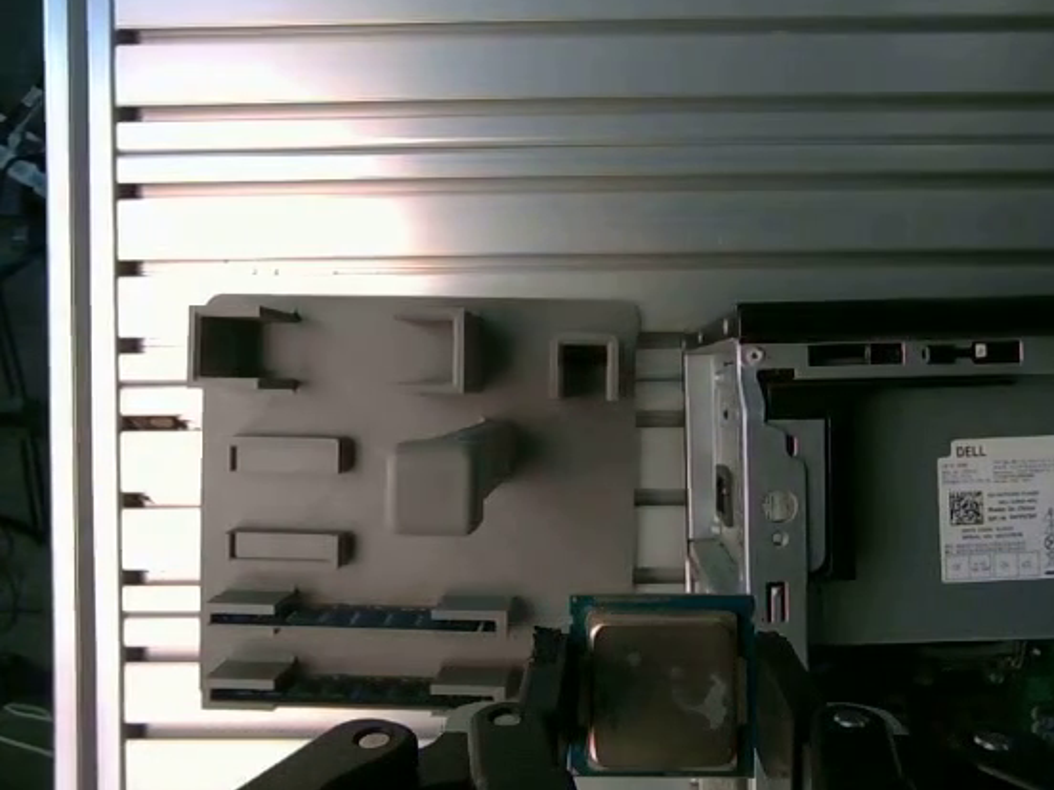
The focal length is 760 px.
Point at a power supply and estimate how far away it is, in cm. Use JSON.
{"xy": [1032, 510], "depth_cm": 22.3}
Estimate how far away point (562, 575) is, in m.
0.378
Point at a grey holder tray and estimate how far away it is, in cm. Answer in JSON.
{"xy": [411, 388], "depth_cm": 36.9}
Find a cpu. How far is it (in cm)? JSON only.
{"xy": [663, 687], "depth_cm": 14.8}
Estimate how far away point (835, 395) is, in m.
0.215
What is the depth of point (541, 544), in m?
0.378
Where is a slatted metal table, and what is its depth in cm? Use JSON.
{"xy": [575, 100], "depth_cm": 38.1}
